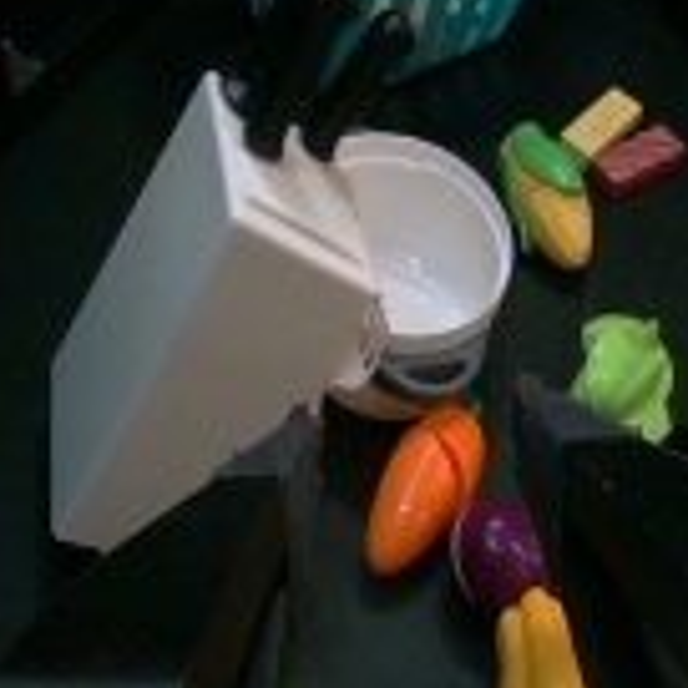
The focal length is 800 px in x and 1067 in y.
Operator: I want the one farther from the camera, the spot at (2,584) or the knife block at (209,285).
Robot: The spot at (2,584) is further.
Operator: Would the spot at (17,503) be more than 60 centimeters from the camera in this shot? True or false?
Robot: False
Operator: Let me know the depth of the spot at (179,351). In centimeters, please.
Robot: Roughly 29.1 centimeters.
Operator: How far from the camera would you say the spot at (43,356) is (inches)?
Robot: Around 16.3 inches.
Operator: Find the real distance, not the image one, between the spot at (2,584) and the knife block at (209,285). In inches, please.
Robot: About 5.9 inches apart.
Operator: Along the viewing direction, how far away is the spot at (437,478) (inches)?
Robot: Depth: 14.1 inches.
